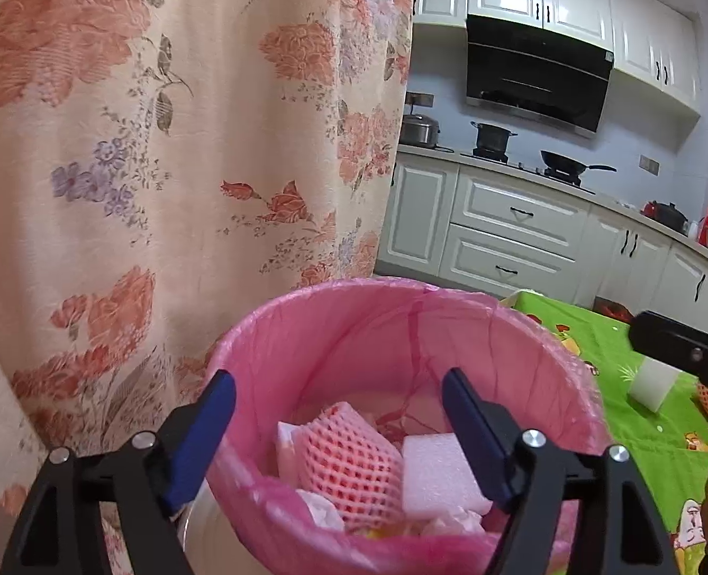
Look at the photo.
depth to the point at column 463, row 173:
1.56 m
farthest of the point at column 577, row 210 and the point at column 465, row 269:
the point at column 465, row 269
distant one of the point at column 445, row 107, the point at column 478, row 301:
the point at column 445, row 107
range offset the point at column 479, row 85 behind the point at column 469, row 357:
1.38 m
